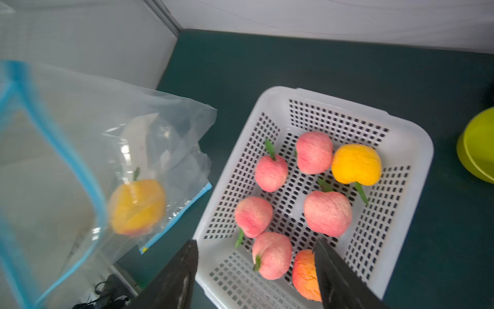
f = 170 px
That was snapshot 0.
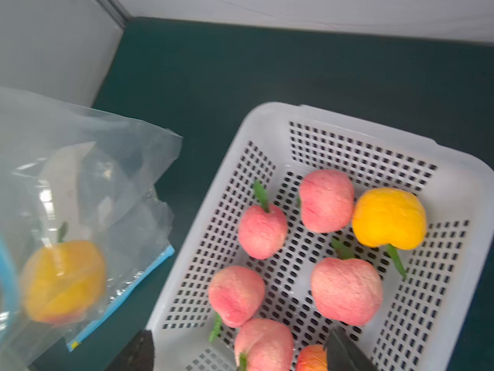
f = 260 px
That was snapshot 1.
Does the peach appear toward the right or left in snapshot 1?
right

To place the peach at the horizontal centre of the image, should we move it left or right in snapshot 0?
left

